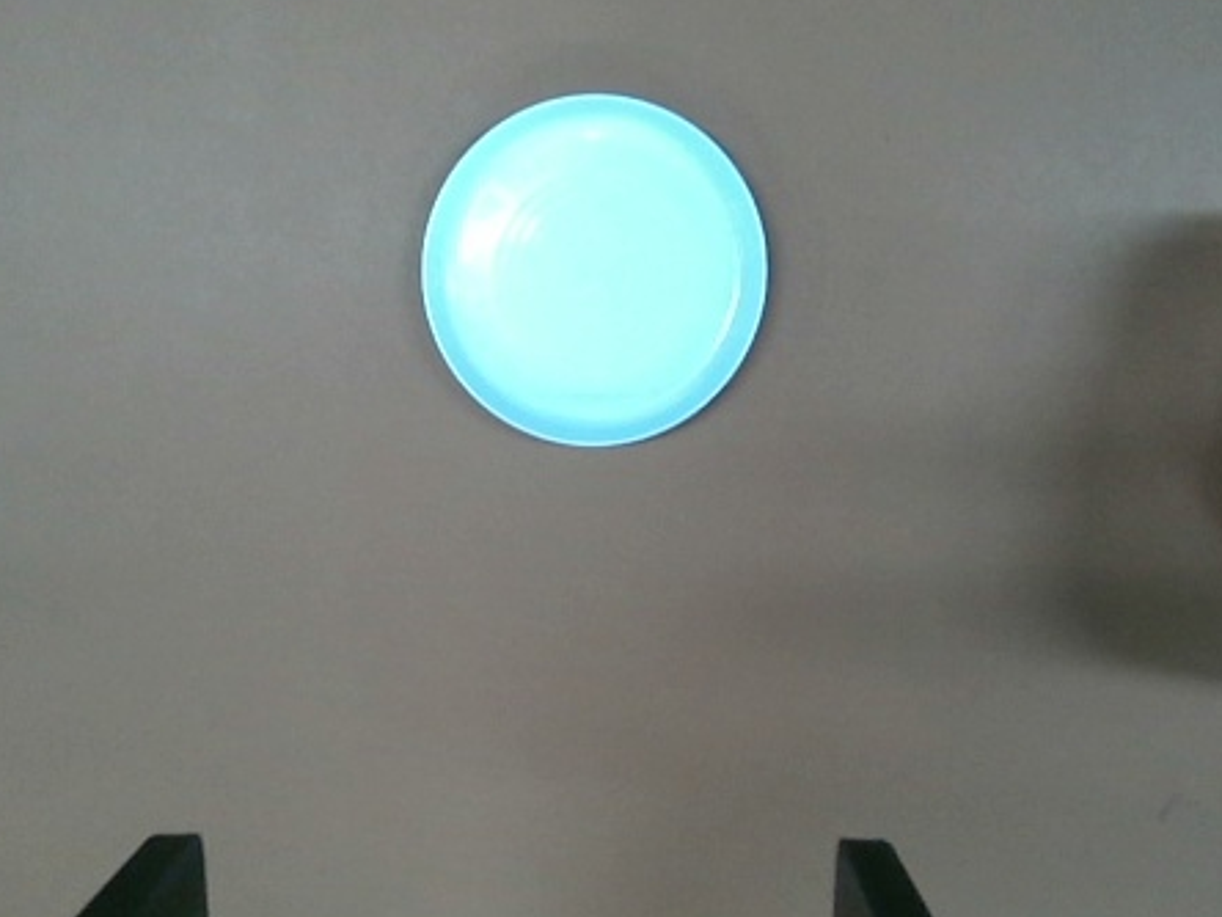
The photo places the blue plate at a depth of 58.0 centimetres.
The width of the blue plate is 18.4 centimetres.
